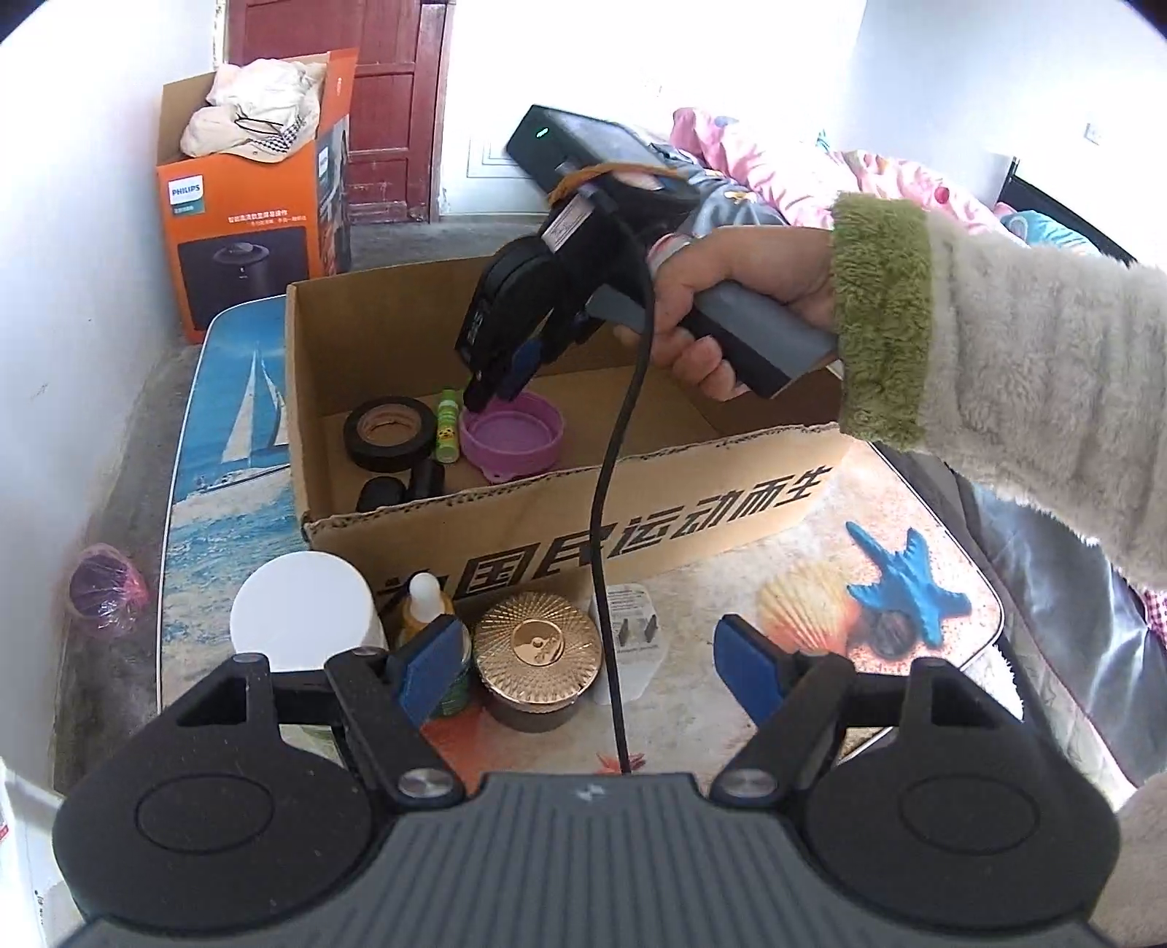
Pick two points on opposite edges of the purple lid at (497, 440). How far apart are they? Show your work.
Physical size ≈ 7.4 cm
Opposite edges: (461, 450), (564, 423)
Apparent size = √((564 − 461)² + (450 − 423)²) = 106 px
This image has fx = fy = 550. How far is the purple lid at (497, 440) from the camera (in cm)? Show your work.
Distance from the camera = focal length × physical size / apparent size = 550 × 7.4 / 106 = 38.4 cm
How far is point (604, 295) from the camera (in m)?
0.24
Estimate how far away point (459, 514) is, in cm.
20.3
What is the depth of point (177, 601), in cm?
25.0
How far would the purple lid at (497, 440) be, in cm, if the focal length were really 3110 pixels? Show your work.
Distance from the camera = focal length × physical size / apparent size = 3110 × 7.4 / 106 = 217.1 cm
